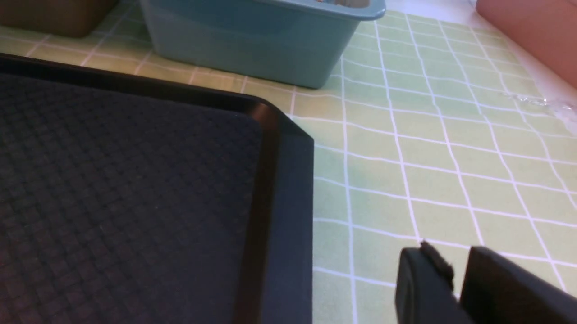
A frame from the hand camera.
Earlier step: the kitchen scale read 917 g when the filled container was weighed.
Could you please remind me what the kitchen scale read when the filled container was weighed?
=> The kitchen scale read 917 g.
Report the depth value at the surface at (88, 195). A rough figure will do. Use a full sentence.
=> In camera coordinates, the surface at (88, 195) has a depth of 247 millimeters.
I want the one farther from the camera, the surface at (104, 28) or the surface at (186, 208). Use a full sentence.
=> Between the surface at (104, 28) and the surface at (186, 208), the more distant from the lens is the surface at (104, 28).
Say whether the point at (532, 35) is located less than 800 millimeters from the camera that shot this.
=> yep
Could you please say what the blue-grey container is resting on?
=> The blue-grey container is resting on a pale surface with a grid of white lines.
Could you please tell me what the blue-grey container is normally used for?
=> It is normally used for holding or storing things.
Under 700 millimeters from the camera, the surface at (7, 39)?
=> yep
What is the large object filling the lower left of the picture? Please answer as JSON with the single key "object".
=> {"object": "black tray"}
